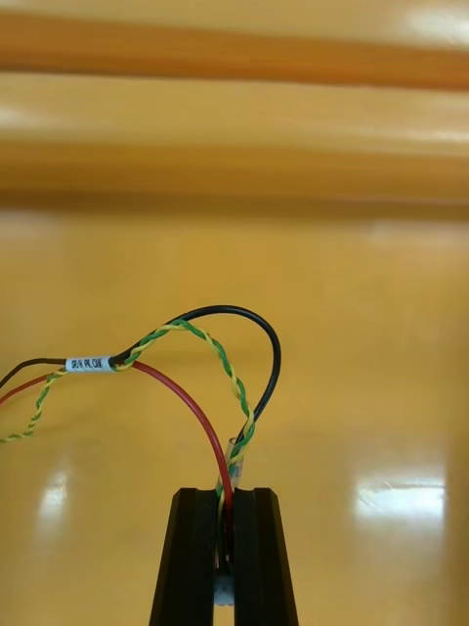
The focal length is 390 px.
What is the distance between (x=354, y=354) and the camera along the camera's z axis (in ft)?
0.566

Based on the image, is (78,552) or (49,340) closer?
(49,340)

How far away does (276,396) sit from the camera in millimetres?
175

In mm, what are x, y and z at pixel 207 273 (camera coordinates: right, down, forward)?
(-8, -16, 162)

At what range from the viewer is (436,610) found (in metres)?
0.204

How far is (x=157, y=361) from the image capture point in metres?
0.169

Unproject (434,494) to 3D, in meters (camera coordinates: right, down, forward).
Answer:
(0.103, 0.090, 0.189)

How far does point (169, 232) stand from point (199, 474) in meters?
0.112

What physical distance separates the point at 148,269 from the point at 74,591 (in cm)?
16.6

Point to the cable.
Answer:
[201, 327]

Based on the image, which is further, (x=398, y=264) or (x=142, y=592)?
(x=142, y=592)

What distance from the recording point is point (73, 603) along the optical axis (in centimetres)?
19.2

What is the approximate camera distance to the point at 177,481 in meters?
0.181

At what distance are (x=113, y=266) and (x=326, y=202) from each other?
0.301ft

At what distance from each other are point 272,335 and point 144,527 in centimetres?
11.3

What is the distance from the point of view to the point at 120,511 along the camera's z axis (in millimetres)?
183

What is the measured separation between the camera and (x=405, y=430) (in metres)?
0.182

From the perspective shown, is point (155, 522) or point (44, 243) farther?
point (155, 522)
